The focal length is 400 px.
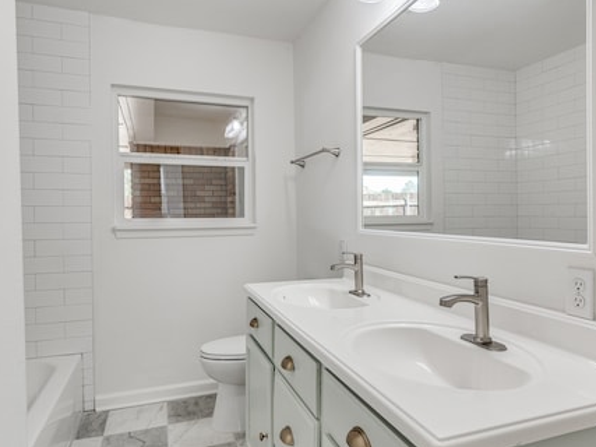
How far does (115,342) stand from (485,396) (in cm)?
237

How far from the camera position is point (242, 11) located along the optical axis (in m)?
2.42

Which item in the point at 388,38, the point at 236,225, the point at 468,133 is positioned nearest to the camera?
the point at 468,133

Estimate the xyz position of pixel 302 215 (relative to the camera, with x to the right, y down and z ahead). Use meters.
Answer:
(0.03, -0.05, 2.75)

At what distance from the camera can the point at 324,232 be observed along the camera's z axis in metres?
2.38

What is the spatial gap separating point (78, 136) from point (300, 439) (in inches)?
85.0

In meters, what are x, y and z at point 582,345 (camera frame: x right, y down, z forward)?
(0.64, 0.27, 0.88)

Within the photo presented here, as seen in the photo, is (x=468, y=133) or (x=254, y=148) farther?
(x=254, y=148)

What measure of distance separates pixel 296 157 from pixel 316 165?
0.40m

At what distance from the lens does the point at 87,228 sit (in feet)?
8.11

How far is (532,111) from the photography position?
1.09 m

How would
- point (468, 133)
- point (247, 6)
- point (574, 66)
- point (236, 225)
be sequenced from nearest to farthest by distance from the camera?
point (574, 66) < point (468, 133) < point (247, 6) < point (236, 225)

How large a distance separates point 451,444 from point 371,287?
1.21 meters

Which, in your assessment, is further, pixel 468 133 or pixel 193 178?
pixel 193 178

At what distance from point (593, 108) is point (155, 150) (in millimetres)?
2444

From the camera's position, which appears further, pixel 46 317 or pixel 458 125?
pixel 46 317

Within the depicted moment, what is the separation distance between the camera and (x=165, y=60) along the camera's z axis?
2599mm

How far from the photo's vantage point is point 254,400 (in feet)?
5.60

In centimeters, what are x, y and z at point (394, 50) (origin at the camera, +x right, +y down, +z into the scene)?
(41, -73, 167)

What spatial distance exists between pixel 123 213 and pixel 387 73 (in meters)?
1.84

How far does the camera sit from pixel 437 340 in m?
1.11

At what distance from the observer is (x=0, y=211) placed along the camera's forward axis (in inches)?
38.9

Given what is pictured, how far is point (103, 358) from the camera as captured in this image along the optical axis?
2.52 m
